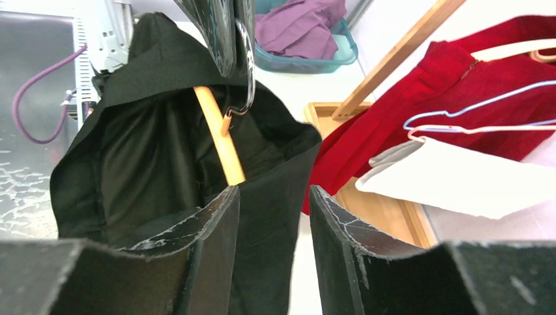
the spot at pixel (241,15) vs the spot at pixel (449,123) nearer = spot at pixel (241,15)
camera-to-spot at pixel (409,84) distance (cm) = 37.6
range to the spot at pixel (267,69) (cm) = 82.2
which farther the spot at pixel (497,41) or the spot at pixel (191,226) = spot at pixel (497,41)
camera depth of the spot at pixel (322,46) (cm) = 86.2
